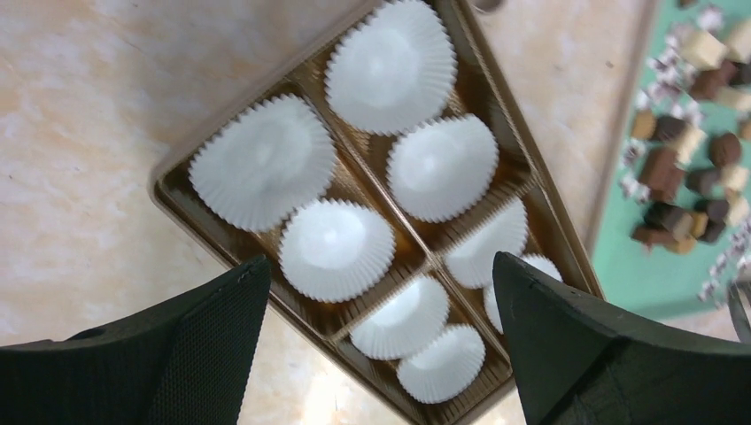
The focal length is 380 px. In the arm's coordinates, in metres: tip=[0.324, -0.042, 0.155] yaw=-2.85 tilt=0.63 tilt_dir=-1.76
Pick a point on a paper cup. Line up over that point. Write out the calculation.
Paper cup: pixel (261, 168)
Where the gripper would land: (324, 189)
Gap right in the picture ≈ -0.038 m
Gap up in the picture ≈ 0.013 m
Picture right, in the arm's axes = (cos(yaw), sin(yaw)) = (cos(-2.85), sin(-2.85)) = (-0.958, -0.287)
Picture up, in the arm's axes = (-sin(yaw), cos(yaw)) = (0.287, -0.958)
Move = gap right × picture right + gap up × picture up = -0.038 × (-0.958, -0.287) + 0.013 × (0.287, -0.958) = (0.040, -0.002) m
New position = tip + move = (0.324, -0.042) + (0.040, -0.002) = (0.364, -0.044) m
Distance to move = √(0.040² + (-0.002)²) = 0.040 m
Lined up before the move (within 0.02 m)? 0.040 ≥ 0.02, so no
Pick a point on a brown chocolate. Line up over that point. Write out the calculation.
Brown chocolate: pixel (716, 207)
Where the gripper would land: (324, 189)
Gap right in the picture ≈ 0.409 m
Gap up in the picture ≈ -0.052 m
Picture right, in the arm's axes = (cos(yaw), sin(yaw)) = (cos(-2.85), sin(-2.85)) = (-0.958, -0.287)
Picture up, in the arm's axes = (-sin(yaw), cos(yaw)) = (0.287, -0.958)
Move = gap right × picture right + gap up × picture up = 0.409 × (-0.958, -0.287) + (-0.052) × (0.287, -0.958) = (-0.407, -0.068) m
New position = tip + move = (0.324, -0.042) + (-0.407, -0.068) = (-0.083, -0.110) m
Distance to move = √((-0.407)² + (-0.068)²) = 0.413 m
Lined up before the move (within 0.02 m)? 0.413 ≥ 0.02, so no
